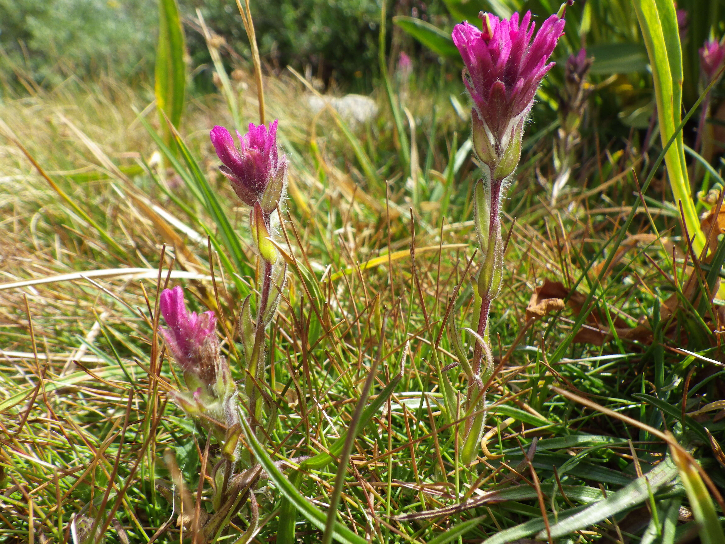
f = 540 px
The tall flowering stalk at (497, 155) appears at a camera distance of 149 mm.
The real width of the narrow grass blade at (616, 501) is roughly 5 mm.
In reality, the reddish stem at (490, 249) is 3 mm wide.
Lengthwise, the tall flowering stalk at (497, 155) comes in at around 123 mm.
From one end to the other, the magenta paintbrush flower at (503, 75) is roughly 41 mm.
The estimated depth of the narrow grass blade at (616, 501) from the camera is 146 mm.
